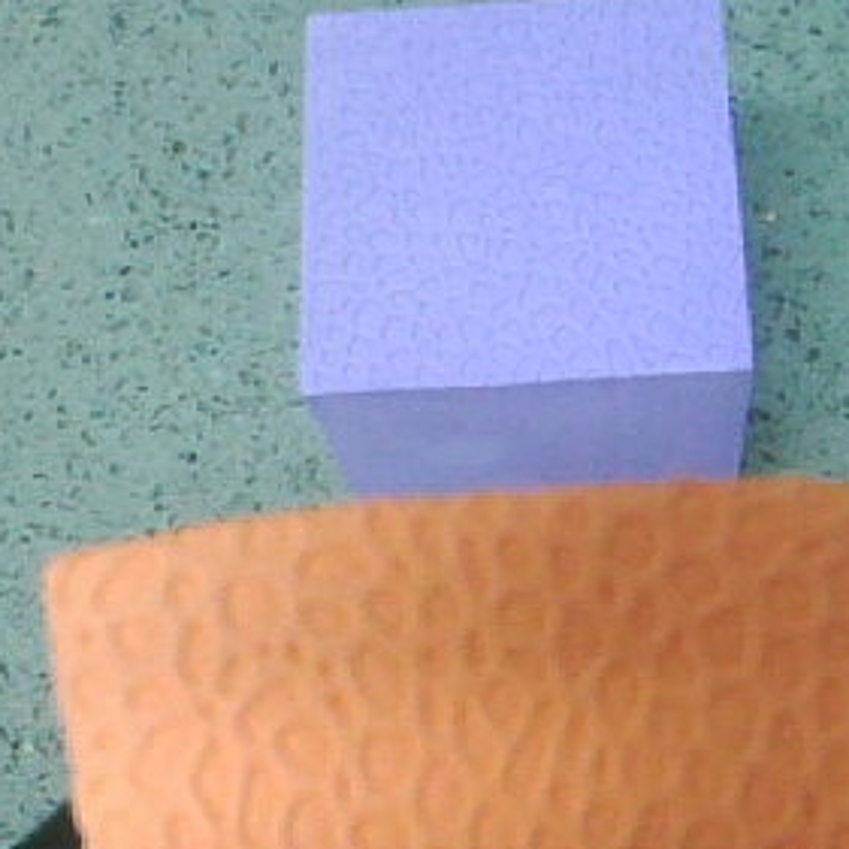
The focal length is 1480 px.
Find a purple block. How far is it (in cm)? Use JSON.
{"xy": [524, 206], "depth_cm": 20.3}
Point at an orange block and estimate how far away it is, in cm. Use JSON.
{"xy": [551, 835], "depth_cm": 8.9}
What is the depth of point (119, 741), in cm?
9.0
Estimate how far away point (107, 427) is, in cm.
26.0
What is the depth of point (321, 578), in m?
0.089
